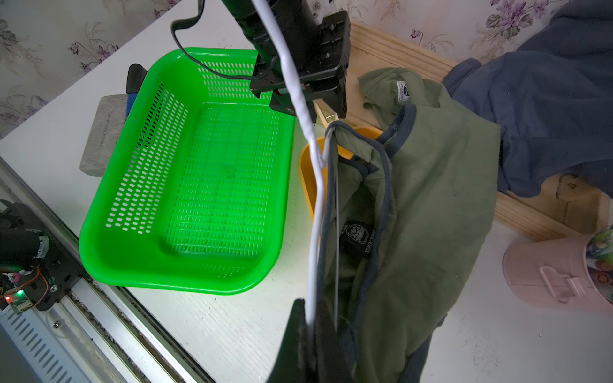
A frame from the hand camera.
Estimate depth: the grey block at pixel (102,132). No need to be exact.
The depth is 0.41 meters.
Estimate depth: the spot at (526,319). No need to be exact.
The depth is 0.33 meters.
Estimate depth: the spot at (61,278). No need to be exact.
The depth is 0.34 meters.
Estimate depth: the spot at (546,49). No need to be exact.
The depth is 0.36 meters.
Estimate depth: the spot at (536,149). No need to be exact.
The depth is 0.35 meters.
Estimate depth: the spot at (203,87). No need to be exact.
The depth is 0.44 meters.
